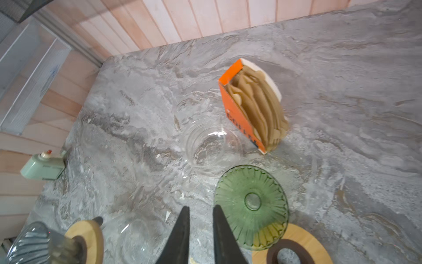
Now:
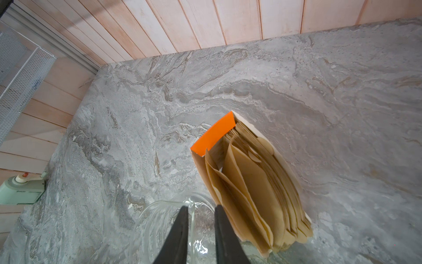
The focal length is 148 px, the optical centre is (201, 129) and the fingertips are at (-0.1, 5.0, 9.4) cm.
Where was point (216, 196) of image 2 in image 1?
[236, 103]
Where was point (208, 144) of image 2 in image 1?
[228, 77]
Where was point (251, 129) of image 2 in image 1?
[252, 67]
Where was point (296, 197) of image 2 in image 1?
[279, 106]
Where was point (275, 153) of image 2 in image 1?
[266, 78]
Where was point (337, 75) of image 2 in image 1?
[300, 46]
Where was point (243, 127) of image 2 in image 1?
[247, 67]
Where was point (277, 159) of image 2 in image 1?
[267, 82]
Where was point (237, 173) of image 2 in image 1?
[246, 89]
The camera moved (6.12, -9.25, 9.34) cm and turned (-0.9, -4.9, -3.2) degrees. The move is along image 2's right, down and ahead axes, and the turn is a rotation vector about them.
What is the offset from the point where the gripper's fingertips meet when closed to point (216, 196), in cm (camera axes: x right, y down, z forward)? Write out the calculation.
In image 1: (236, 103)
Lens distortion: small
Corrected for the turn = (236, 103) rotated by (0.9, 4.9, 3.2) degrees = (251, 102)
Disparity in y = 102 - 196 = -94 px
Pixels from centre = 102 - 129 = -27 px
Depth = (focal length * move down - pixels from centre * move ahead) / disparity = (148 * (-9.25) - (-27) * 9.34) / (-94) = (-1369 - (-252.18)) / (-94) = -1116.82 / (-94) = 11.9 cm
Right of the camera: about 1.3 cm
Down from the camera: about 5.1 cm
From the fingertips = (right, down, depth) - fingertips = (1.3, 5.1, 11.9) - (-0.1, 5.0, 9.4) = (1.4, 0.1, 2.5) cm
Would the fingertips close on that exact spot? no
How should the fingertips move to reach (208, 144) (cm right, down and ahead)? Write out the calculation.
In image 1: (228, 77)
Lens distortion: small, but non-square pixels can throw off triangulation
Depth by eye: about 14.1 cm
Right of the camera = (x - centre x) * depth / focal length = (208 - 201) * 14.1 / 148 = 0.7 cm
Down from the camera = (y - centre y) * depth / focal length = (144 - 129) * 14.1 / 148 = 1.4 cm
From the fingertips = (right, down, depth) - fingertips = (0.7, 1.4, 14.1) - (-0.1, 5.0, 9.4) = (0.8, -3.6, 4.7) cm
Would the fingertips close on that exact spot? no
